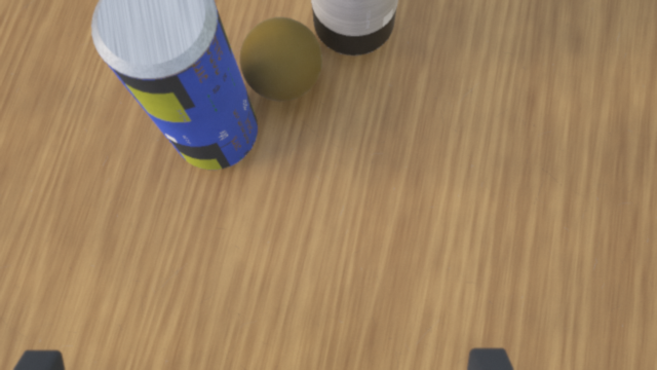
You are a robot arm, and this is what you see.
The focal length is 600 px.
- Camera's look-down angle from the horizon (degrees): 74°
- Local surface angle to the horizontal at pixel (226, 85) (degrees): 90°
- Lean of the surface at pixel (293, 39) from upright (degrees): 68°
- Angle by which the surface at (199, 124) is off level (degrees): 90°
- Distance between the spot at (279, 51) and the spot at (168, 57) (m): 0.104 metres
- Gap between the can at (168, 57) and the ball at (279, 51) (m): 0.005 metres
